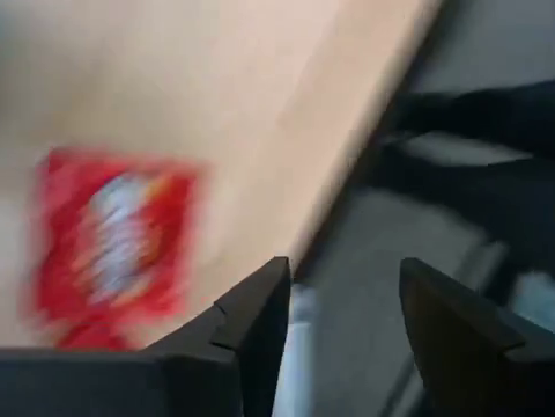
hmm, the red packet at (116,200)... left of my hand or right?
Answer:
left
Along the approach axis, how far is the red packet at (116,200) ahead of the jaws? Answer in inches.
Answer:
approximately 3.1 inches
